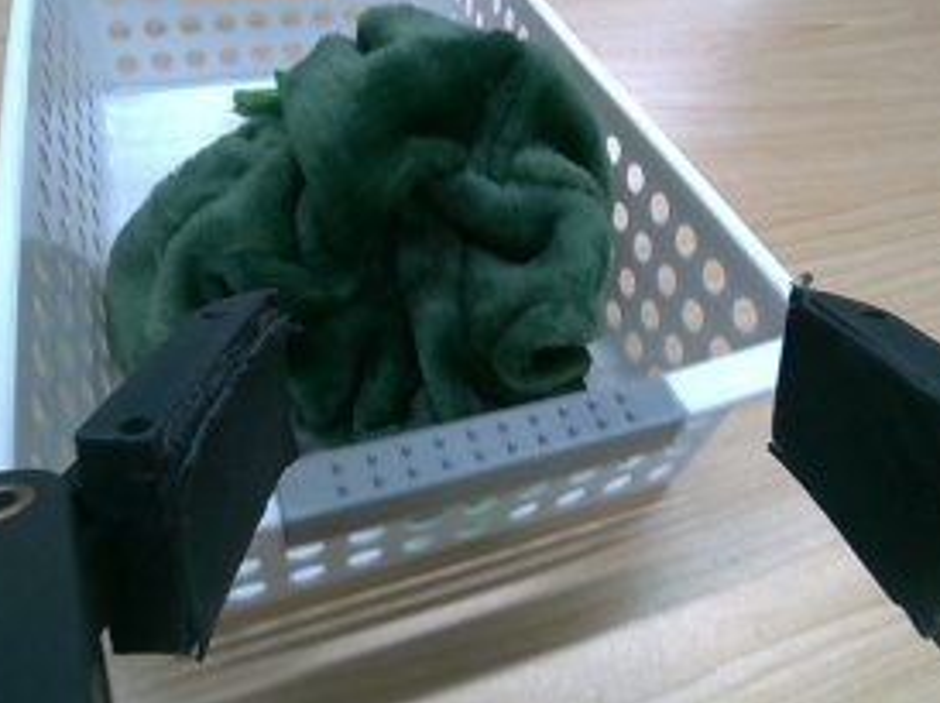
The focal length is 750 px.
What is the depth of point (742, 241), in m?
0.185
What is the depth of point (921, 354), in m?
0.078
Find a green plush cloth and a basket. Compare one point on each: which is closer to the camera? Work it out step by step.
Green plush cloth: pixel (437, 204), depth ≈ 19.5 cm
Basket: pixel (135, 49), depth ≈ 30.9 cm
Depths: 19.5 < 30.9
Answer: green plush cloth
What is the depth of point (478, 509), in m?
0.182
